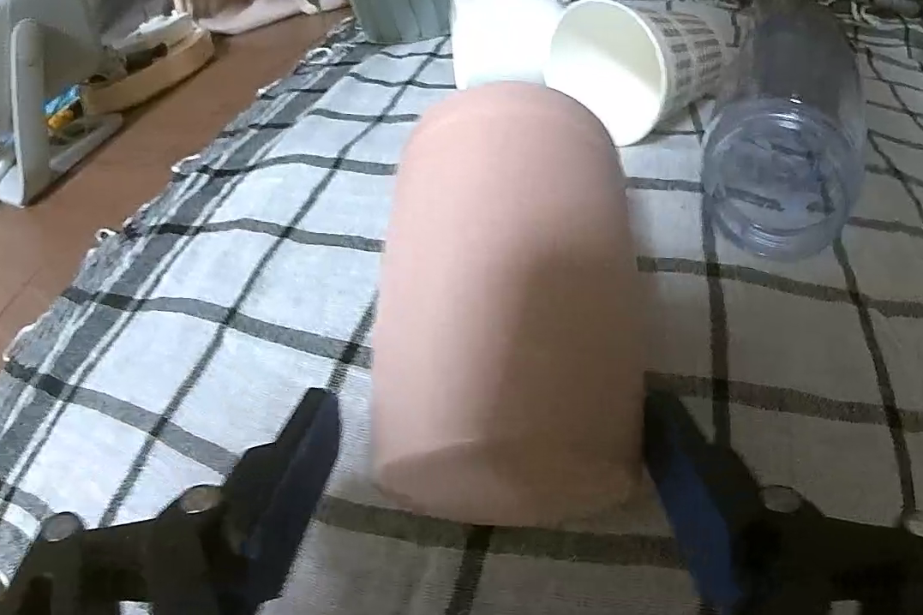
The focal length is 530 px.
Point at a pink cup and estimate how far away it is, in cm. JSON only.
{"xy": [506, 367], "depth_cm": 9.8}
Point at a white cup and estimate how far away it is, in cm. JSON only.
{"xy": [501, 32], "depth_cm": 26.1}
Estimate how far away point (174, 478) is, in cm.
13.7
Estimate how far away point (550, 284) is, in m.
0.109
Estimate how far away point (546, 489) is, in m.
0.095
